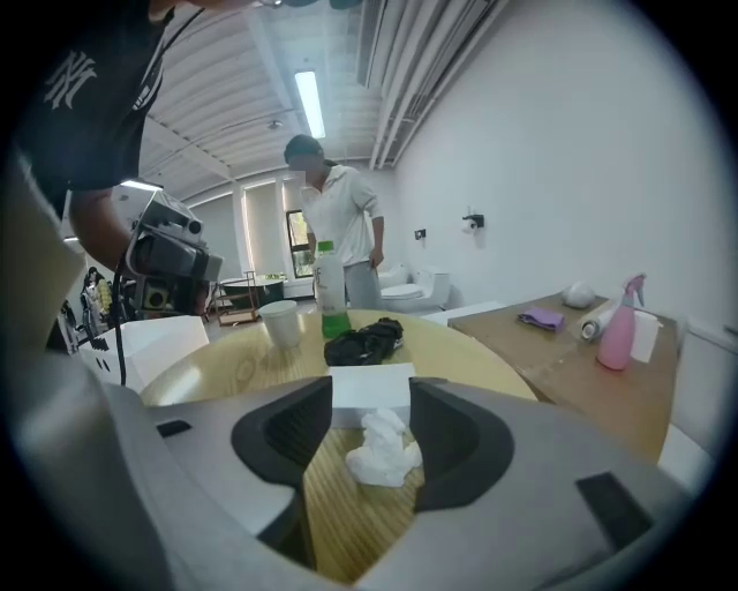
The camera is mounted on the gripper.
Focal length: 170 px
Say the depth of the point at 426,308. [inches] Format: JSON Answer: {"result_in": 66.2}
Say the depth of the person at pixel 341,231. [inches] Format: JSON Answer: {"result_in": 35.2}
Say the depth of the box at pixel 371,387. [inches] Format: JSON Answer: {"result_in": 6.4}
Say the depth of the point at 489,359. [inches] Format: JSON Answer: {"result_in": 8.8}
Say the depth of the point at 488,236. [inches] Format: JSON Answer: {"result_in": 46.0}
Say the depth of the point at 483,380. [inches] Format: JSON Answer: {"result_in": 7.4}
